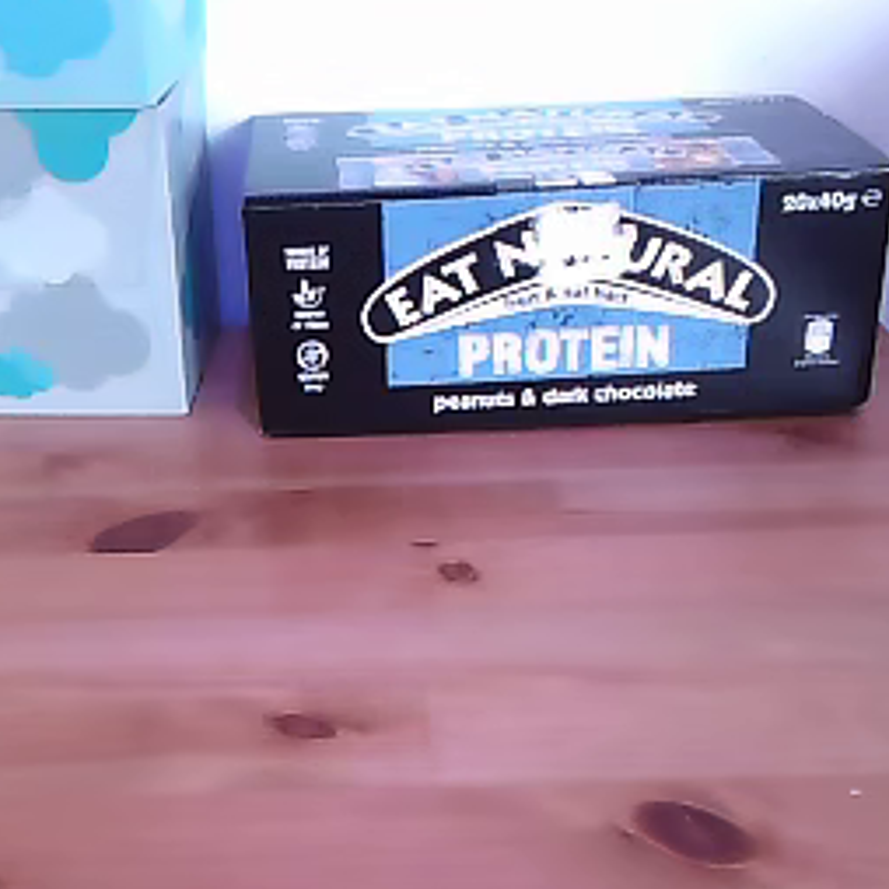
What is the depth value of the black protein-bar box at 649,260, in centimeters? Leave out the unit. 57.5
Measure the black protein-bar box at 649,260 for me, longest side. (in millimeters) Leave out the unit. 229
